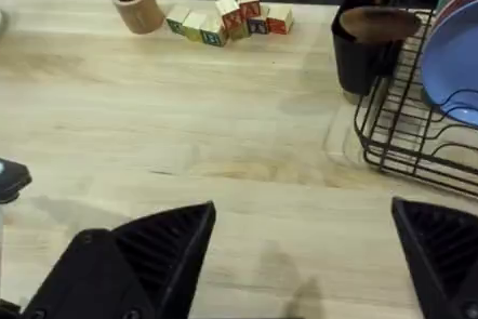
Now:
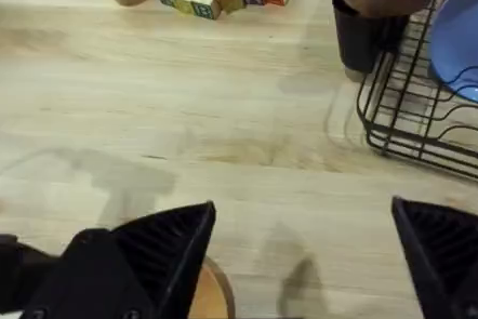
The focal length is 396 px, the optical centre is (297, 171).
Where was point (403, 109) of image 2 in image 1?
[398, 129]
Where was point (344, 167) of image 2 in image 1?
[342, 182]
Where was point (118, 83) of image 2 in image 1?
[129, 104]
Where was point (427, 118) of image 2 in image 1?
[421, 137]
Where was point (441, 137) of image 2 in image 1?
[434, 154]
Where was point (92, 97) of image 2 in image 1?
[105, 117]
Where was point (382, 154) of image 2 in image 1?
[378, 170]
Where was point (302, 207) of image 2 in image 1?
[302, 220]
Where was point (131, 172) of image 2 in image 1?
[140, 187]
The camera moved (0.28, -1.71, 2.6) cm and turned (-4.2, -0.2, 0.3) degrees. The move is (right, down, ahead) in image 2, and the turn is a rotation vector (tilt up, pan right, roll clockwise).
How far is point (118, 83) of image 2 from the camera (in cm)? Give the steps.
Same point in image 1: (129, 104)
Lens distortion: small
Without the rotation = (129, 104) rotated by (4.2, 0.2, -0.3) degrees = (128, 75)
Shift in x = 128 − 118 = 10 px
Pixels from centre = 128 − 297 = -169 px
Depth = (focal length × move right − pixels from centre × move ahead) ÷ shift = (396 × 0.28 − (-169) × 2.6) ÷ 10 = (110.88 − (-439.4)) ÷ 10 = 550.28 ÷ 10 = 55.0 cm
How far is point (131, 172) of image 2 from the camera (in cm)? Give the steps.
Same point in image 1: (140, 187)
Lens distortion: small
Without the rotation = (140, 187) rotated by (4.2, 0.2, -0.3) degrees = (142, 159)
Shift in y = 159 − 172 = -13 px
Pixels from centre = 159 − 171 = -12 px
Depth = (focal length × move down − pixels from centre × move ahead) ÷ shift = (396 × (-1.71) − (-12) × 2.6) ÷ (-13) = (-677.16 − (-31.2)) ÷ (-13) = -645.96 ÷ (-13) = 49.7 cm
